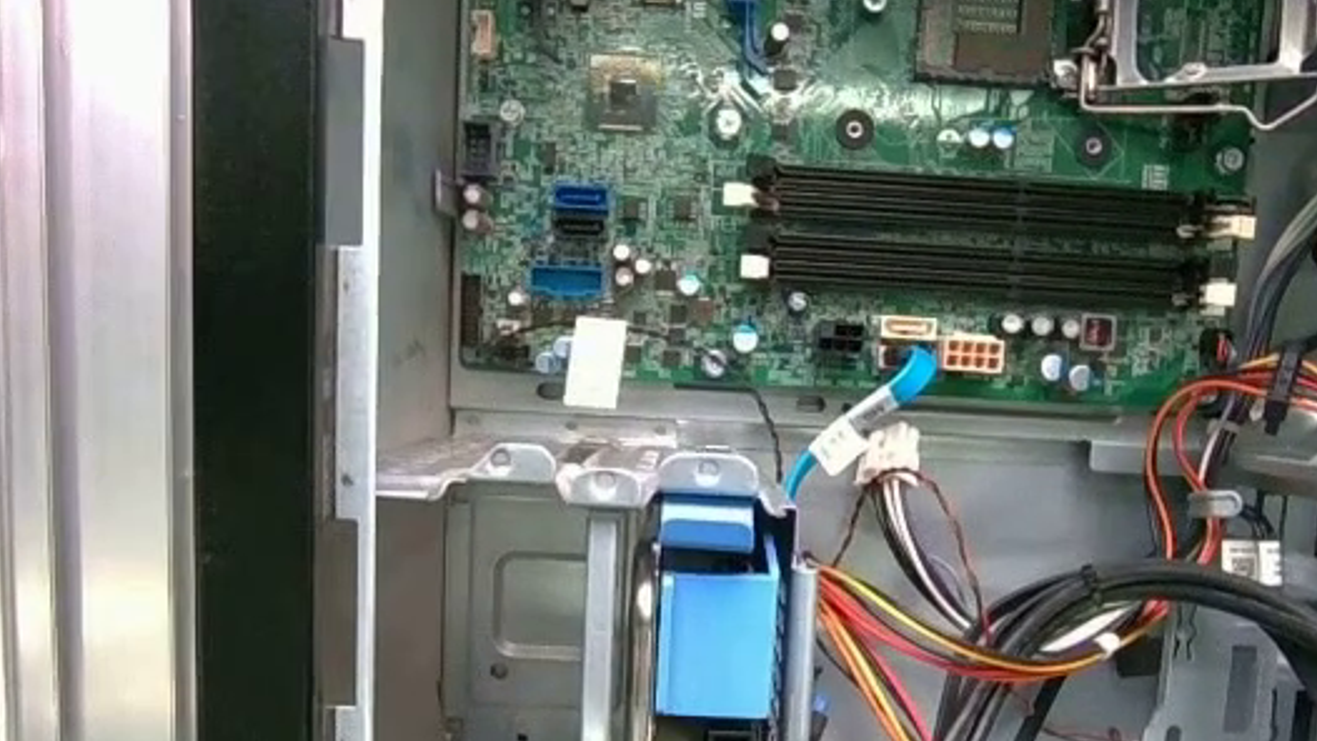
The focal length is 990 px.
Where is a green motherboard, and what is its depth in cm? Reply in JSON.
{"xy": [769, 126], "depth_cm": 30.7}
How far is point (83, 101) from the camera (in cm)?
31.7
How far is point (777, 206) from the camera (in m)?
0.30
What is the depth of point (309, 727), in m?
0.16
